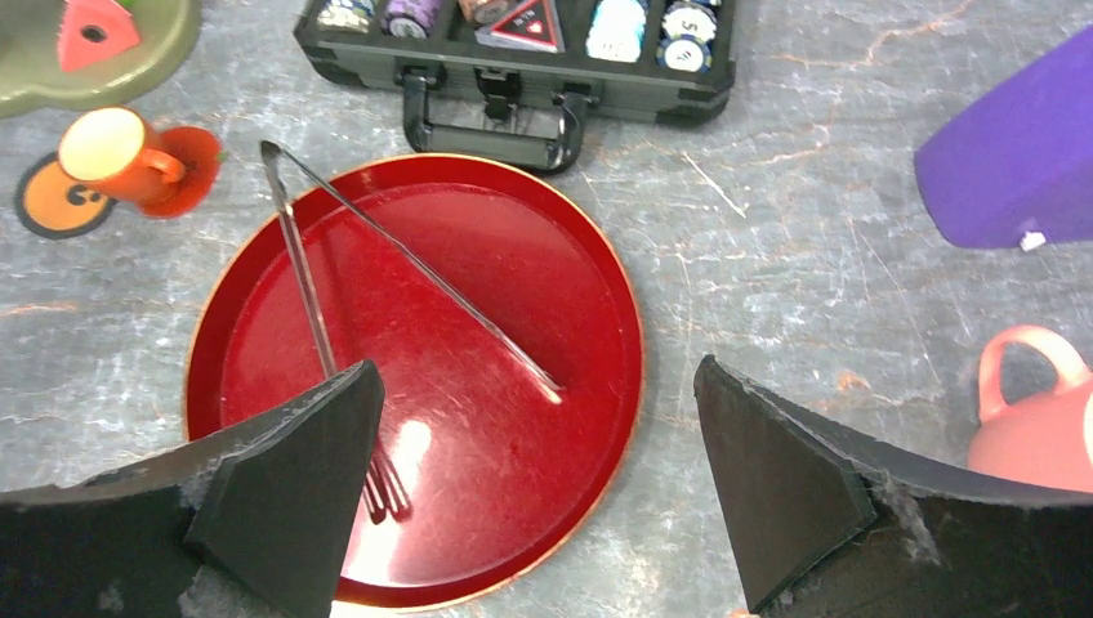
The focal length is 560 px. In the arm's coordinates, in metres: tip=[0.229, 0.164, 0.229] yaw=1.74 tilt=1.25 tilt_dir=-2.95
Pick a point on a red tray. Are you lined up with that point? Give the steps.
Red tray: pixel (503, 453)
Spot straight below the gripper: (567, 457)
Error right in the picture ≈ -0.041 m
Error up in the picture ≈ 0.003 m
Picture right, in the arm's axes = (cos(yaw), sin(yaw)) = (cos(1.74), sin(1.74)) = (-0.168, 0.986)
Picture up, in the arm's axes = (-sin(yaw), cos(yaw)) = (-0.986, -0.168)
Move = error right · picture right + error up · picture up = -0.041 · (-0.168, 0.986) + 0.003 · (-0.986, -0.168) = (0.004, -0.041) m
New position = tip + move = (0.229, 0.164) + (0.004, -0.041) = (0.233, 0.123) m
Distance to move = √(0.004² + (-0.041)²) = 0.041 m
Lined up (within 0.02 m)? 0.041 ≥ 0.02, so no
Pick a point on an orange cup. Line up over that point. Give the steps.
Orange cup: pixel (115, 160)
Spot straight below the gripper: (567, 457)
Error right in the picture ≈ -0.313 m
Error up in the picture ≈ 0.200 m
Picture right, in the arm's axes = (cos(yaw), sin(yaw)) = (cos(1.74), sin(1.74)) = (-0.168, 0.986)
Picture up, in the arm's axes = (-sin(yaw), cos(yaw)) = (-0.986, -0.168)
Move = error right · picture right + error up · picture up = -0.313 · (-0.168, 0.986) + 0.200 · (-0.986, -0.168) = (-0.145, -0.342) m
New position = tip + move = (0.229, 0.164) + (-0.145, -0.342) = (0.084, -0.178) m
Distance to move = √((-0.145)² + (-0.342)²) = 0.371 m
Lined up before moving (within 0.02 m)? 0.371 ≥ 0.02, so no
